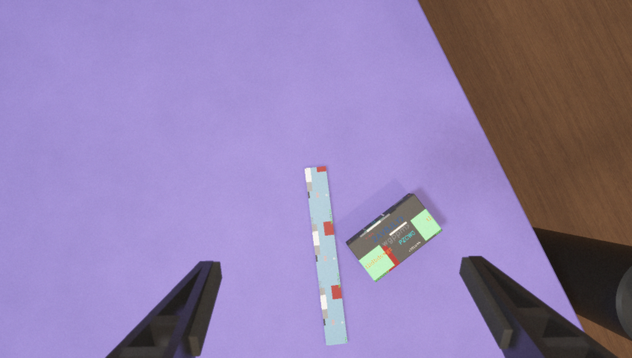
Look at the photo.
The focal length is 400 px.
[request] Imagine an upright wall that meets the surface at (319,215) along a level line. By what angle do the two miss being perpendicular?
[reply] 0 deg.
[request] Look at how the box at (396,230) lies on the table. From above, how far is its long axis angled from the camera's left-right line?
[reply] 38 deg.
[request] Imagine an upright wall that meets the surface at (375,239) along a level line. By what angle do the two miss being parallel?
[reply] 90 deg.
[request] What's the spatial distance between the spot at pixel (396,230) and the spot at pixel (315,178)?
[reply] 89 mm.
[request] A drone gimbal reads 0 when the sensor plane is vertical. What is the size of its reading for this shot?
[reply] 89 deg.
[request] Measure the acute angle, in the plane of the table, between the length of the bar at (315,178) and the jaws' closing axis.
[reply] 84 deg.
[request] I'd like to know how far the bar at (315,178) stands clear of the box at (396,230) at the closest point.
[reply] 10 mm.
